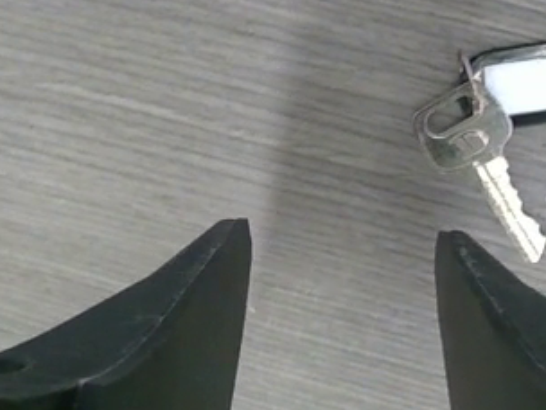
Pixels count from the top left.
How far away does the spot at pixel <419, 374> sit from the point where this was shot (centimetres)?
20.4 cm
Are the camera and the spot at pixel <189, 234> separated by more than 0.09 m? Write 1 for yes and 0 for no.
1
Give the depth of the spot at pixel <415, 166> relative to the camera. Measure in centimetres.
19.2 cm
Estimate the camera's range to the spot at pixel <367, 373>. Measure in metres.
0.207 m
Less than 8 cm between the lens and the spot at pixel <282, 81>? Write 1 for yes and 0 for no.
0
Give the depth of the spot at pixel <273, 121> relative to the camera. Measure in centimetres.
19.7 cm
